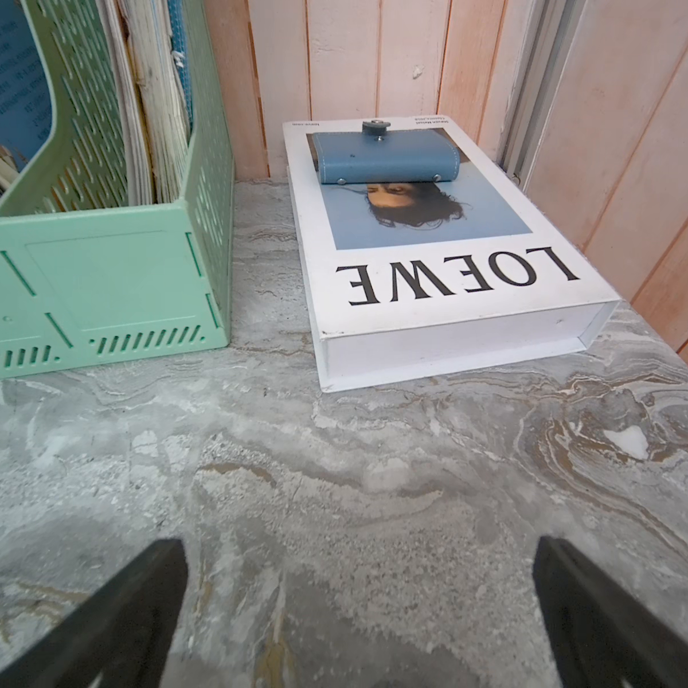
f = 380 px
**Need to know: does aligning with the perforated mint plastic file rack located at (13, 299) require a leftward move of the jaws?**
yep

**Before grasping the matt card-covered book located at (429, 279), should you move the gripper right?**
yep

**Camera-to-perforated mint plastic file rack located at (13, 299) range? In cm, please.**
19.0

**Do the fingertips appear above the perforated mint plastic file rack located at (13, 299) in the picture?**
nope

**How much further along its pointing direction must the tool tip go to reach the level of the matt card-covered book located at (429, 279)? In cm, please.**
15.3

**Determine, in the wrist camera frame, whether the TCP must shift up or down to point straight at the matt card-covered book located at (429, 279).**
up

